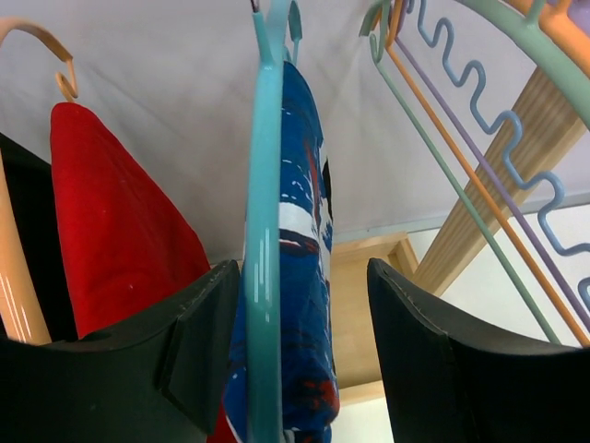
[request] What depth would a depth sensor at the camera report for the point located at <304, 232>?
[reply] Approximately 204 millimeters
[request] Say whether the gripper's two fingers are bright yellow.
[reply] No, they are black.
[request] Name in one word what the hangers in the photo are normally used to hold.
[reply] Clothes
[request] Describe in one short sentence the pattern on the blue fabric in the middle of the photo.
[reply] The blue fabric has a multicoloured print with white and red patches.
